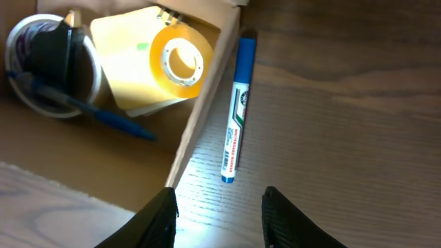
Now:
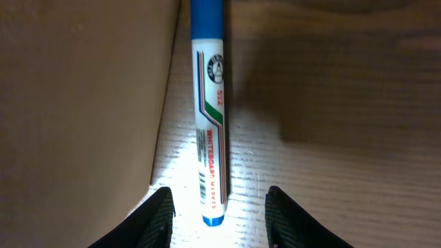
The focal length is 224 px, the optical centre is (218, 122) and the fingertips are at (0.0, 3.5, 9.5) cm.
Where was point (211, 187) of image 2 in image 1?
[231, 160]
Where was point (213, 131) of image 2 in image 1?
[237, 129]
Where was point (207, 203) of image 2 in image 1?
[227, 169]
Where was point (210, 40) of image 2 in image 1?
[244, 84]
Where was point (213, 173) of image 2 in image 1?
[234, 152]
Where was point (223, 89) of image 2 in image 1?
[245, 108]
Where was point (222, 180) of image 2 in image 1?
[236, 157]
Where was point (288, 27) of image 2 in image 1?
[281, 81]
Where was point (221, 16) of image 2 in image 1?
[250, 72]
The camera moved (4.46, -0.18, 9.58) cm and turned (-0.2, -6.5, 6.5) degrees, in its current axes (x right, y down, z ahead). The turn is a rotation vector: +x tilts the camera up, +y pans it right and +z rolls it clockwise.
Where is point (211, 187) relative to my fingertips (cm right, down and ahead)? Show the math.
Match in image 1: (231, 160)
Lens distortion: small
Without the rotation = (231, 160) rotated by (0.2, 6.5, -6.5) degrees = (261, 157)
Parallax in x = 261 − 211 = 50 px
Pixels from centre = 261 − 218 = 43 px
Depth = (focal length × move right − pixels from centre × move ahead) / parallax = (224 × 4.46 − 43 × 9.58) / 50 = (999.04 − 411.94) / 50 = 587.1 / 50 = 11.7 cm
Right of the camera = (x − centre x) × depth / focal length = (211 − 218) × 11.7 / 224 = -0.4 cm
Down from the camera = (y − centre y) × depth / focal length = (187 − 122) × 11.7 / 224 = 3.4 cm
Offset = (right, down, depth) − fingertips = (-0.4, 3.4, 11.7) − (0.0, 3.5, 9.5) = (-0.4, -0.1, 2.2) cm
Between the fingers? no
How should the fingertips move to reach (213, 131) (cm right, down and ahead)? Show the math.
Match in image 1: (237, 129)
Lens distortion: small
Without the rotation = (237, 129) rotated by (0.2, 6.5, -6.5) degrees = (264, 125)
Parallax in x = 264 − 213 = 51 px
Pixels from centre = 264 − 218 = 46 px
Depth = (focal length × move right − pixels from centre × move ahead) / parallax = (224 × 4.46 − 46 × 9.58) / 51 = (999.04 − 440.68) / 51 = 558.36 / 51 = 10.9 cm
Right of the camera = (x − centre x) × depth / focal length = (213 − 218) × 10.9 / 224 = -0.2 cm
Down from the camera = (y − centre y) × depth / focal length = (131 − 122) × 10.9 / 224 = 0.4 cm
Offset = (right, down, depth) − fingertips = (-0.2, 0.4, 10.9) − (0.0, 3.5, 9.5) = (-0.2, -3.1, 1.4) cm
Between the fingers? no
